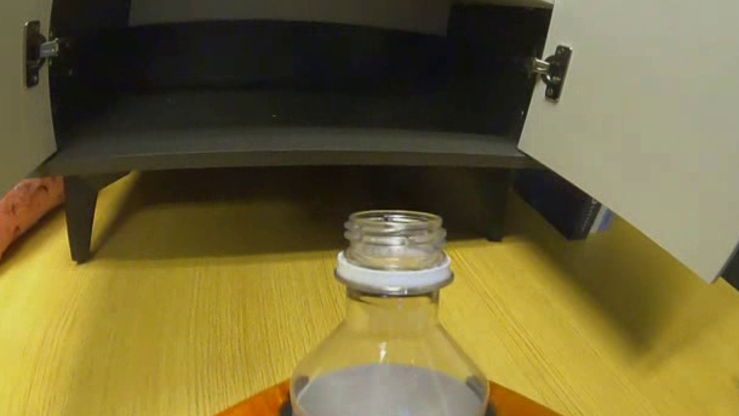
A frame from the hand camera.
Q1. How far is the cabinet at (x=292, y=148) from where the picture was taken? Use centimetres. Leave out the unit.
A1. 27.4

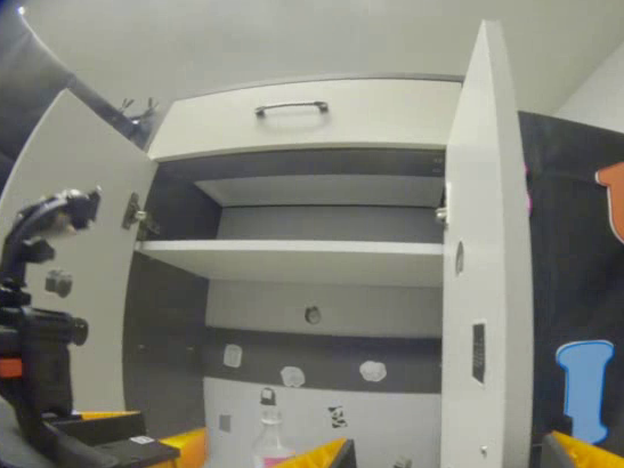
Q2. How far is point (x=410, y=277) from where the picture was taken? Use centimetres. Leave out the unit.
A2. 57.4

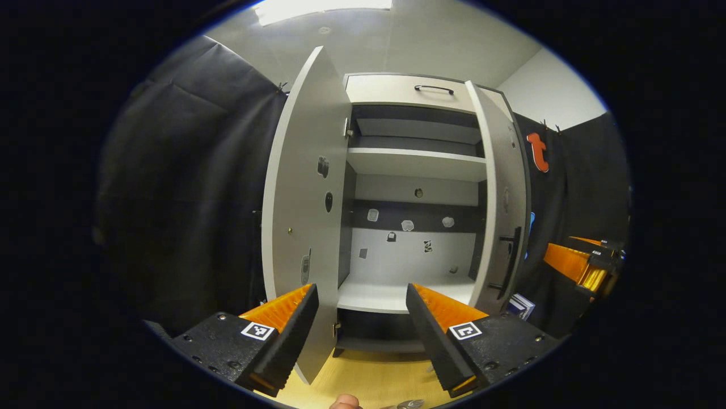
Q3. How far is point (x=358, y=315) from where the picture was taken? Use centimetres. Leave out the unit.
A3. 55.9

